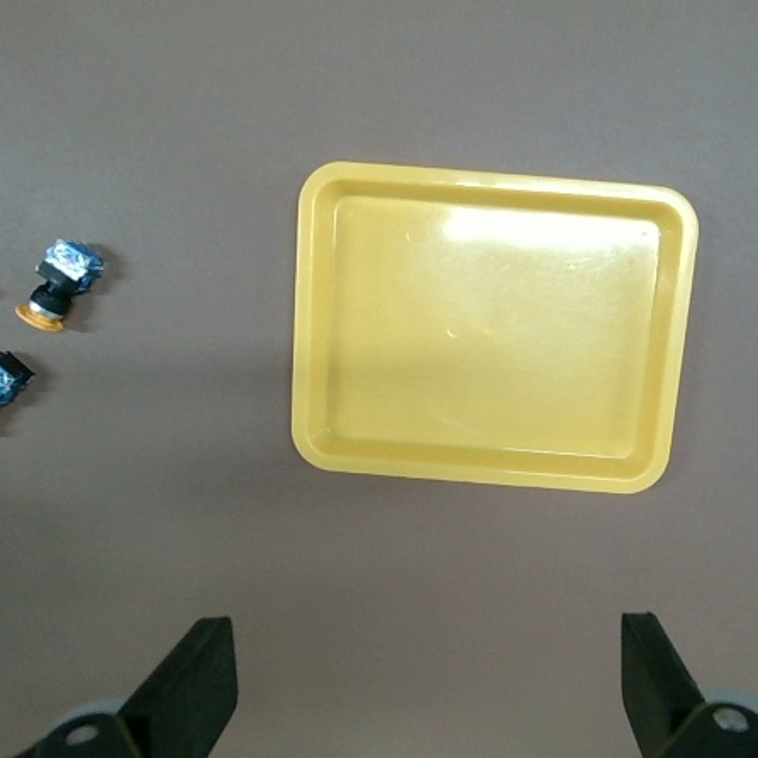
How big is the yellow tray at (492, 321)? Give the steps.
True size ≈ 33.0 cm
Edge pixels: (298, 312), (682, 343)
Apparent size = √((682 - 298)² + (343 - 312)²) = 385 px
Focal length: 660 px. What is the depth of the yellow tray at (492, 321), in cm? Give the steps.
Depth = focal length · true size / apparent size = 660 · 33.0 / 385 = 56.6 cm
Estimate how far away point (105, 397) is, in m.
0.60
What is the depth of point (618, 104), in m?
0.55
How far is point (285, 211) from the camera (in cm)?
57.3
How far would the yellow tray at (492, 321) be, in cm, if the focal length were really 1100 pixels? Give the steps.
Depth = focal length · true size / apparent size = 1100 · 33.0 / 385 = 94.3 cm
